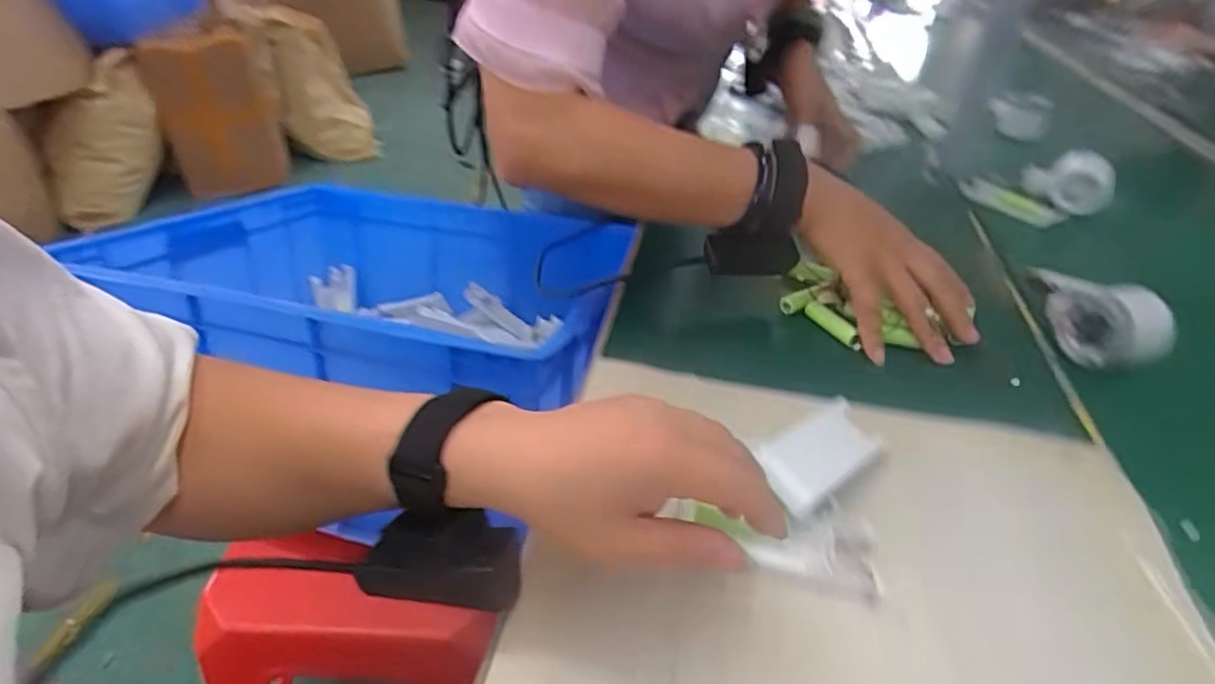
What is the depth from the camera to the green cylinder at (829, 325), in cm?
51.7
